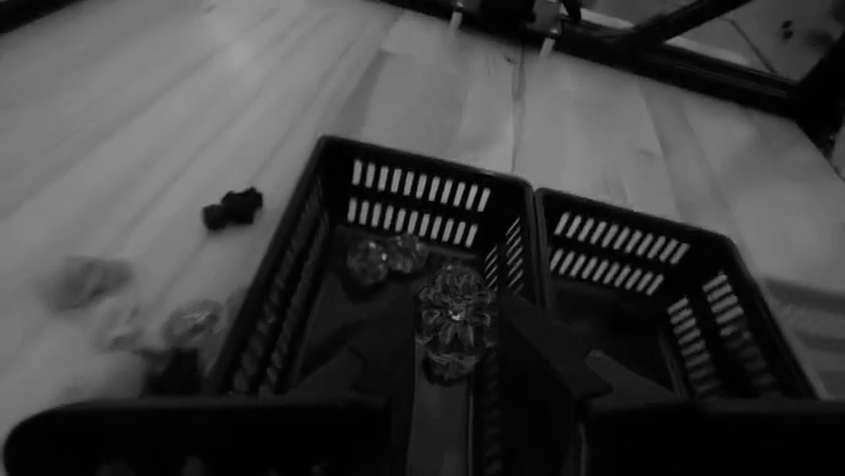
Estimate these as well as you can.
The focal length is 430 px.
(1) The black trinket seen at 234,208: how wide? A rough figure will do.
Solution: roughly 19 mm
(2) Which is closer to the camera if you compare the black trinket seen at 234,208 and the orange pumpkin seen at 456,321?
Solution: the orange pumpkin
